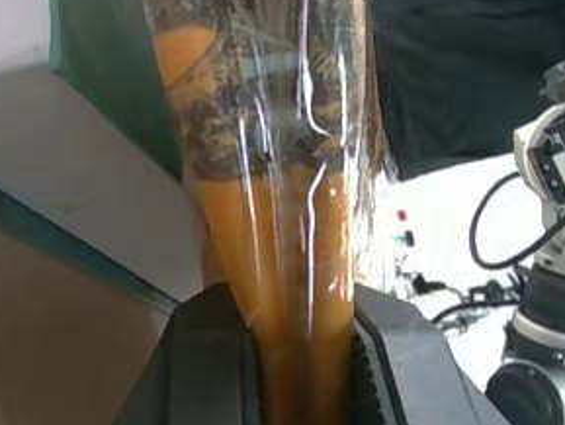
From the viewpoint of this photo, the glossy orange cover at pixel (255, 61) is 81mm away.
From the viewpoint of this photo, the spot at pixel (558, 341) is 511mm away.
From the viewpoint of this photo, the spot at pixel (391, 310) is 84mm away.
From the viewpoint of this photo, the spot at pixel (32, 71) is 104mm away.
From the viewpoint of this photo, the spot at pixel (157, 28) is 84mm away.
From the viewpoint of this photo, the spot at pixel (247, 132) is 80mm away.
